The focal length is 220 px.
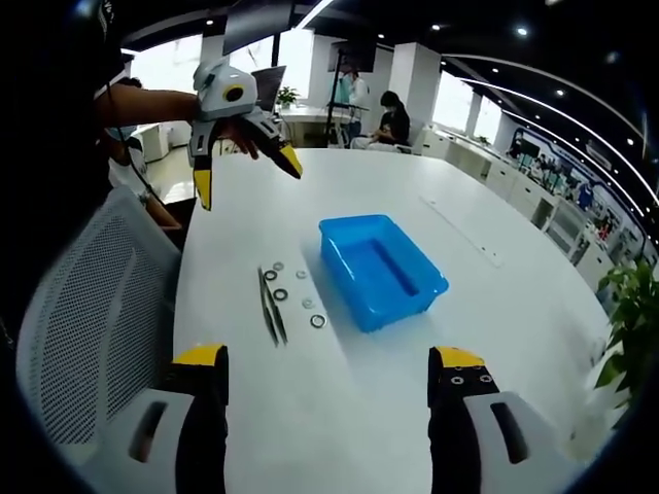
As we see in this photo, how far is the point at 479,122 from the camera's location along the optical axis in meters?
3.92

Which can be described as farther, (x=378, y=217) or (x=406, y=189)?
(x=406, y=189)

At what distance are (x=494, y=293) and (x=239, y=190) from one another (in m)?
0.59

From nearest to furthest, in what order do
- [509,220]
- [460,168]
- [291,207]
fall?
[291,207] → [509,220] → [460,168]

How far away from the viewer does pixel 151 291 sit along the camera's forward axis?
0.724ft

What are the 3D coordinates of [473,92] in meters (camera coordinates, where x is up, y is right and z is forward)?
(3.861, 3.416, 3.343)

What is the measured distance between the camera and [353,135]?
2.30 meters

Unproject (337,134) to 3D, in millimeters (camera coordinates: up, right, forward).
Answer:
(1343, 62, 2239)

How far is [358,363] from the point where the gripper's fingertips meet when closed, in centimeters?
10.8

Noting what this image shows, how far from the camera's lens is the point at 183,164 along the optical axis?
8.525 feet

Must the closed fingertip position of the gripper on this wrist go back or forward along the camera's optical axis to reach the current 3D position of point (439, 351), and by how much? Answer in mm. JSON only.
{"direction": "back", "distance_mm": 24}

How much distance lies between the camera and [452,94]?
3.38 metres

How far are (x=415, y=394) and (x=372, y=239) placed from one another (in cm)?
25.5

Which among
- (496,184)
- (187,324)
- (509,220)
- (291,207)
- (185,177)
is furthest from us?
(185,177)

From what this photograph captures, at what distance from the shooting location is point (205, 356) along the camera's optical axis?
89mm

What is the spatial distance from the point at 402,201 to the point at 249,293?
1.407ft

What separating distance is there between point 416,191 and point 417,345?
482mm

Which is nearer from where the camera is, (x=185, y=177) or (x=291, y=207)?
(x=291, y=207)

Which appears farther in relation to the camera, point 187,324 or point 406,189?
point 406,189

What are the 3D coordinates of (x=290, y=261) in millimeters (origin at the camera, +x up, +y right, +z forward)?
(-15, -60, 318)

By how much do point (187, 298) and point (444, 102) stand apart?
5.38 metres

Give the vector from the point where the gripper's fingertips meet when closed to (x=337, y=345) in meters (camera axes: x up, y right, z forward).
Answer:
(-0.043, 0.002, 0.102)

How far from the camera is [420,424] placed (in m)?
0.16

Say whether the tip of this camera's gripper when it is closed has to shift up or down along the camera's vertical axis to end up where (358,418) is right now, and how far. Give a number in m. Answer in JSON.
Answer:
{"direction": "down", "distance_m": 0.100}

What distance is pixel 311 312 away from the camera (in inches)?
10.13

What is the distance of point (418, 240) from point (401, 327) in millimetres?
208

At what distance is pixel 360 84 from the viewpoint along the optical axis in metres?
1.74
